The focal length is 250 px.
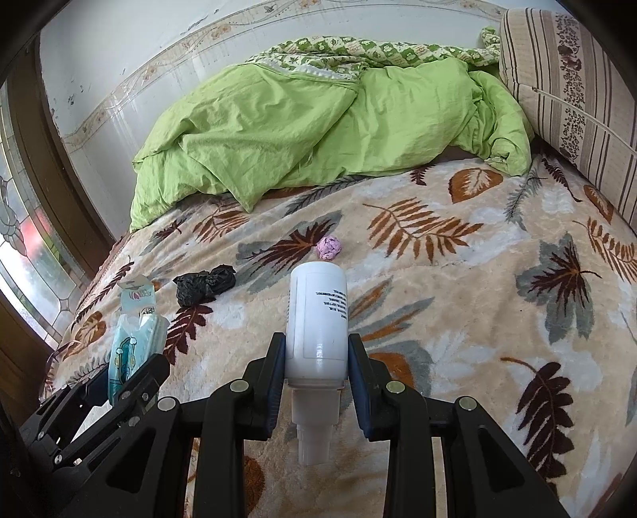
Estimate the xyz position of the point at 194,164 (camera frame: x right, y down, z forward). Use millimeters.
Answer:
(-242, -224, 417)

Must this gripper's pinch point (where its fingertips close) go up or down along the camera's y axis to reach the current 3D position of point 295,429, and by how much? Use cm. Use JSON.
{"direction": "down", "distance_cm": 8.0}

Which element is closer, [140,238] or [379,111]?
[379,111]

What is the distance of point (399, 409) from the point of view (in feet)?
0.214

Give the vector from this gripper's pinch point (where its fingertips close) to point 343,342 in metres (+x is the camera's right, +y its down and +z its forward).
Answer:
(0.012, -0.006, -0.023)

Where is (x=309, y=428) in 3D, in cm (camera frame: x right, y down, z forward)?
(-0.2, 6.7, 9.2)

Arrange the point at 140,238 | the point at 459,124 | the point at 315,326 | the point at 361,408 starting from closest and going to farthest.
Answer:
the point at 361,408 → the point at 315,326 → the point at 459,124 → the point at 140,238

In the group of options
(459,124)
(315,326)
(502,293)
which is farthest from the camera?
(459,124)

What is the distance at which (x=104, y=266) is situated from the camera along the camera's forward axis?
1.660 ft

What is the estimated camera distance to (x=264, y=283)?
0.942ft

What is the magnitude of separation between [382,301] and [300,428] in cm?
15.5

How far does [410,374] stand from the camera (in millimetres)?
167

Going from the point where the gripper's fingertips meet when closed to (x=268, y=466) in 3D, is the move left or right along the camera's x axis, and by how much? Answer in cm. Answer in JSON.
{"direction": "left", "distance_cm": 3.5}

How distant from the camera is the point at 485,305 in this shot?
184 millimetres

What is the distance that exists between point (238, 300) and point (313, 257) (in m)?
0.105

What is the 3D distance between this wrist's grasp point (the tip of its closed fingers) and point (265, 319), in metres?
0.128

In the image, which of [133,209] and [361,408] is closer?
[361,408]

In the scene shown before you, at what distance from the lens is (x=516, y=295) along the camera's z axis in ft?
0.579

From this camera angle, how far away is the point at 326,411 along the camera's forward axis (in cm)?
9.5

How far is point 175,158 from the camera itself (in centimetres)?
43.3

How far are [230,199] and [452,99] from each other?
0.527 m

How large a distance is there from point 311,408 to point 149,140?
76.9 cm

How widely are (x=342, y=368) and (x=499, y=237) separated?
266 millimetres

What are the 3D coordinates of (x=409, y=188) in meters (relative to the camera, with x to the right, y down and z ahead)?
(0.161, -0.145, 0.371)

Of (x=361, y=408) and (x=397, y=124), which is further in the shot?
(x=397, y=124)

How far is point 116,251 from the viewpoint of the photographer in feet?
1.804

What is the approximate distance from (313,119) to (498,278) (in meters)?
0.410
